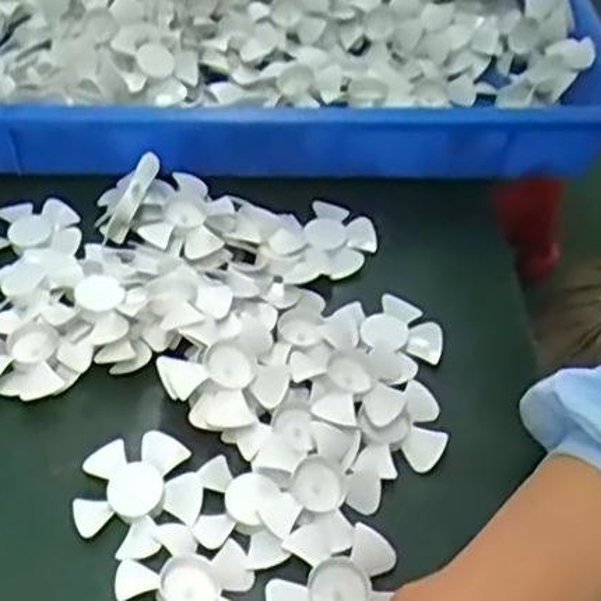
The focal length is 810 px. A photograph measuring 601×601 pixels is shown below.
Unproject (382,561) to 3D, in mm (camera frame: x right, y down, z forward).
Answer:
(43, 138, 433)

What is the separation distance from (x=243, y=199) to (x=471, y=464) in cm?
24.9

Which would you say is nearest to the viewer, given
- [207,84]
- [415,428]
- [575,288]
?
[415,428]

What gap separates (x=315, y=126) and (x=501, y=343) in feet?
0.65

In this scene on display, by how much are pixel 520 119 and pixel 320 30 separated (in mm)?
253

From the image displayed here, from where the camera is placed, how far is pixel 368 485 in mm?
461

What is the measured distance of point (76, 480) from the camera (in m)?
0.46

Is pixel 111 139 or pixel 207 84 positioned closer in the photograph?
pixel 111 139

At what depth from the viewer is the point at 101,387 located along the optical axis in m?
0.50

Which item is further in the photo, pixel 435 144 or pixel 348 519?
pixel 435 144

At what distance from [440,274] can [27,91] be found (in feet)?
1.09

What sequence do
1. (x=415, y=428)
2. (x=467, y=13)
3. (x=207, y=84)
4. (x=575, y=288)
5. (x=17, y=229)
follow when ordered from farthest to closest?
(x=575, y=288), (x=467, y=13), (x=207, y=84), (x=17, y=229), (x=415, y=428)

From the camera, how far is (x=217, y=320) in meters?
0.50

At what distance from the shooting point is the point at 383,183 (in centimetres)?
62.1

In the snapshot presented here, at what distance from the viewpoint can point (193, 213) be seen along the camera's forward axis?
0.58 meters

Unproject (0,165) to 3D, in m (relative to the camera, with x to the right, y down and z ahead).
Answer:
(-0.232, -0.105, 0.612)

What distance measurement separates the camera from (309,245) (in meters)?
0.57

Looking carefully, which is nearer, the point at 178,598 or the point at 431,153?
the point at 178,598

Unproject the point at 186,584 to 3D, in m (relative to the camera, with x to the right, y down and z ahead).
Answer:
(-0.059, 0.147, 0.414)

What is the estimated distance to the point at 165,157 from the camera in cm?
60.9

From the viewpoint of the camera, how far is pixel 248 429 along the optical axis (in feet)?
1.53

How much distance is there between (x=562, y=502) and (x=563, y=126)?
0.31m

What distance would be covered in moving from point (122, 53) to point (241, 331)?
0.30 metres
